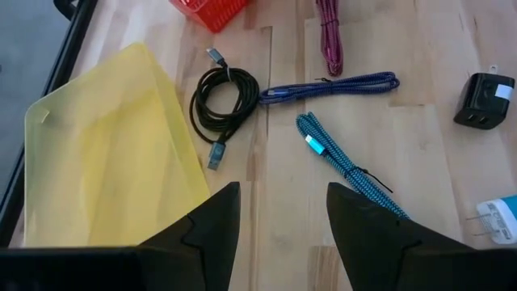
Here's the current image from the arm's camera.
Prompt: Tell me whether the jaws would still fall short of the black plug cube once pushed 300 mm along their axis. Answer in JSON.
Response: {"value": false}

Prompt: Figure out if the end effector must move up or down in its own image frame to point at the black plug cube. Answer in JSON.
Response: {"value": "up"}

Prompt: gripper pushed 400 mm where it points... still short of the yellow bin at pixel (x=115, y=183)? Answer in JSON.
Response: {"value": false}

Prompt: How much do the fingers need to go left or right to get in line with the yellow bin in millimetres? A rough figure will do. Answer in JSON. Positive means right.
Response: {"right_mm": -202}

